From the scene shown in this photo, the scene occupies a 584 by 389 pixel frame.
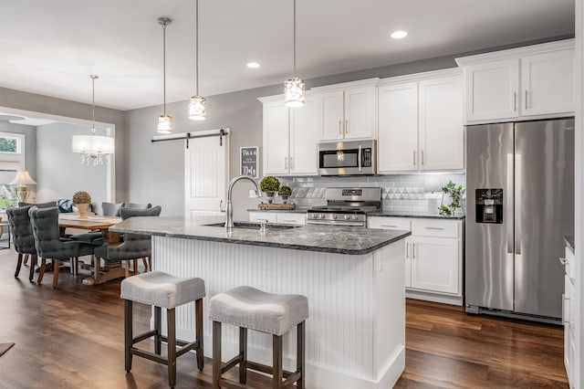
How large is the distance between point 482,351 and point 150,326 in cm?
262

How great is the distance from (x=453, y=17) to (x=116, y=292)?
4464 mm

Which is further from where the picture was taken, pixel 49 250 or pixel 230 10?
pixel 49 250

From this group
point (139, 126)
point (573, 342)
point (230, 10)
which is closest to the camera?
point (573, 342)

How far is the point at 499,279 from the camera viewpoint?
3.50 m

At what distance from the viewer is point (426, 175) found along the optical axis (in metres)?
4.43

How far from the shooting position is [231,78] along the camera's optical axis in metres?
5.15

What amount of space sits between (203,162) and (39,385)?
13.6ft

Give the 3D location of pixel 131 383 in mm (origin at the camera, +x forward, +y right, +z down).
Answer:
(2338, -982, 1156)

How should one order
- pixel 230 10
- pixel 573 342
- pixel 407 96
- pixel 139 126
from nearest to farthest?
1. pixel 573 342
2. pixel 230 10
3. pixel 407 96
4. pixel 139 126

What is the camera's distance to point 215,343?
2066 mm

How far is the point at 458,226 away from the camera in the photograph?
148 inches

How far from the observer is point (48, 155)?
8969 mm

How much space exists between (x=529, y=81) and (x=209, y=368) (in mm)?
3567

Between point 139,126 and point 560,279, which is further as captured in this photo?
point 139,126

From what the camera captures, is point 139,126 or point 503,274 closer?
point 503,274

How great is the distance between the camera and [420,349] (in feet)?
9.32

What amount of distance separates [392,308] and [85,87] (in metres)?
5.30

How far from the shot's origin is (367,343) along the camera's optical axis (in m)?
2.12

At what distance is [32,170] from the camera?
30.1ft

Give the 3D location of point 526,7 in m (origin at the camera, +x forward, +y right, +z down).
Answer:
(3.13, 1.93, -1.53)

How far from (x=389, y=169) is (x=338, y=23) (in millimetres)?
1713

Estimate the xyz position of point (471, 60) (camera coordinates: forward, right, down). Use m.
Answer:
(3.64, 1.71, -1.28)
